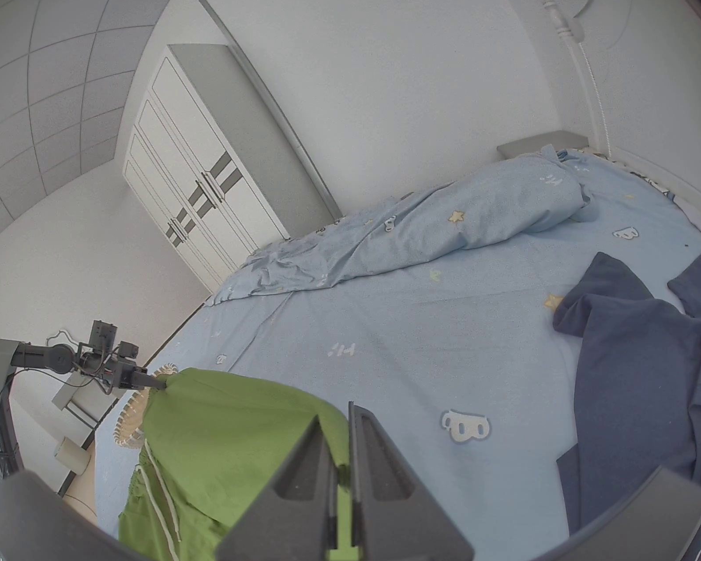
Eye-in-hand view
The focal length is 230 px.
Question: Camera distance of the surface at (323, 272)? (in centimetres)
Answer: 63.3 centimetres

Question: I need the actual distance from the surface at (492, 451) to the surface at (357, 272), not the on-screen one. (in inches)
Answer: 17.9 inches

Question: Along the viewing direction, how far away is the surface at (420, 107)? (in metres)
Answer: 1.090 metres

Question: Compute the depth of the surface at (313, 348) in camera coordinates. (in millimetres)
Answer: 421 millimetres

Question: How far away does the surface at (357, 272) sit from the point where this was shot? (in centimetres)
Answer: 56.2 centimetres

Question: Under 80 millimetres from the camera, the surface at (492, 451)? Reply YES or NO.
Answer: NO

